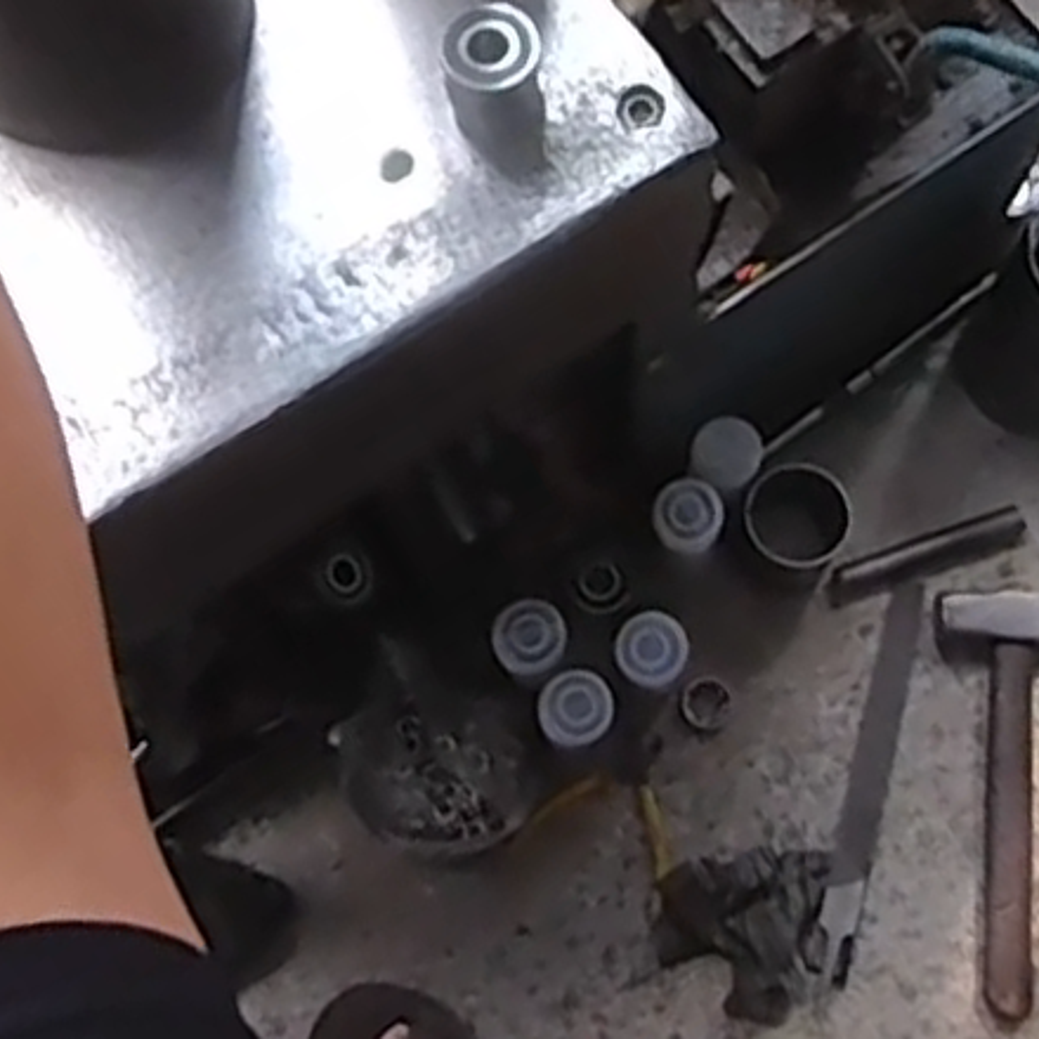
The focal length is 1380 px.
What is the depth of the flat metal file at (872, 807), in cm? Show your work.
Edges: (909, 582), (826, 974)
Actual size ≈ 27.0 cm
Size in the image = √((909 − 826)² + (974 − 582)²) = 401 px
Depth = focal length × actual size / size in the image = 1380 × 27.0 / 401 = 92.9 cm
